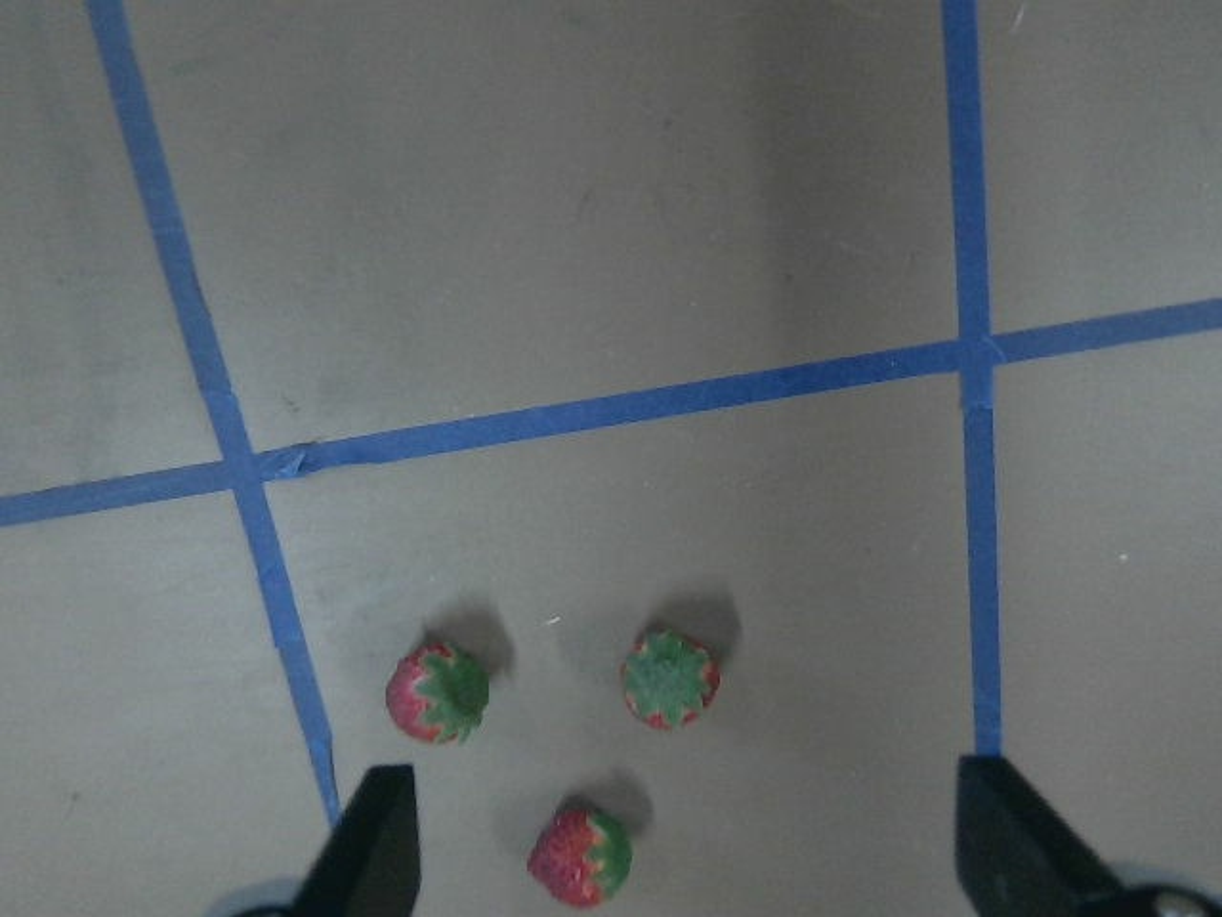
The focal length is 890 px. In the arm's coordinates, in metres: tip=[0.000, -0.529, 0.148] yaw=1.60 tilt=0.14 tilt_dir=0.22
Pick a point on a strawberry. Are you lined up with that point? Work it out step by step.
Strawberry: at (440, 686)
Going straight down, the gripper lands at: (641, 536)
Offset right in the image ≈ -0.065 m
Offset up in the image ≈ -0.039 m
Image right, in the arm's axes = (cos(yaw), sin(yaw)) = (cos(1.60), sin(1.60)) = (-0.029, 1.000)
Image up, in the arm's axes = (-sin(yaw), cos(yaw)) = (-1.000, -0.029)
Move = offset right * image right + offset up * image up = -0.065 * (-0.029, 1.000) + (-0.039) * (-1.000, -0.029) = (0.041, -0.064) m
Target = tip + move = (0.000, -0.529) + (0.041, -0.064) = (0.041, -0.593) m
Length of the move = sqrt(0.041^2 + (-0.064)^2) = 0.076 m
Lined up (within 0.02 m)? 0.076 >= 0.02, so no
